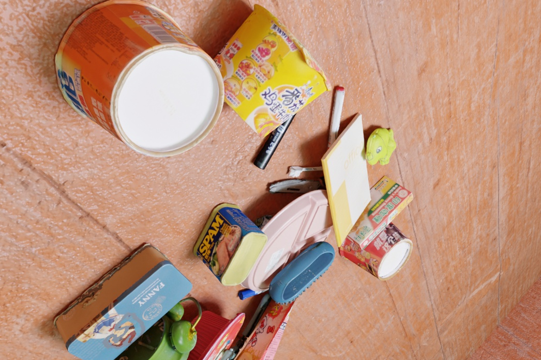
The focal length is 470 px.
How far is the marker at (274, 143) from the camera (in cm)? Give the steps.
Opposite edges: (293, 114), (261, 169)
True span across the view ≈ 9.7 cm
Span in pixels = sqrt((293 - 261)^2 + (169 - 114)^2) = 64 px
Depth = focal length * true span / span in pixels = 470 * 9.7 / 64 = 71.2 cm
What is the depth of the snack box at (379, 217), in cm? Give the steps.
Opposite edges: (399, 184), (345, 240)
True span across the view ≈ 16.1 cm
Span in pixels = sqrt((399 - 345)^2 + (240 - 184)^2) = 78 px
Depth = focal length * true span / span in pixels = 470 * 16.1 / 78 = 97.0 cm
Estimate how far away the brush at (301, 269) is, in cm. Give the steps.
Opposite edges: (272, 299), (331, 245)
True span across the view ≈ 14.3 cm
Span in pixels = sqrt((331 - 272)^2 + (299 - 245)^2) = 80 px
Depth = focal length * true span / span in pixels = 470 * 14.3 / 80 = 84.0 cm
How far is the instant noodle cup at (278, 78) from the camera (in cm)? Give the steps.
Opposite edges: (231, 37), (298, 111)
True span across the view ≈ 12.5 cm
Span in pixels = sqrt((298 - 231)^2 + (111 - 37)^2) = 100 px
Depth = focal length * true span / span in pixels = 470 * 12.5 / 100 = 58.8 cm
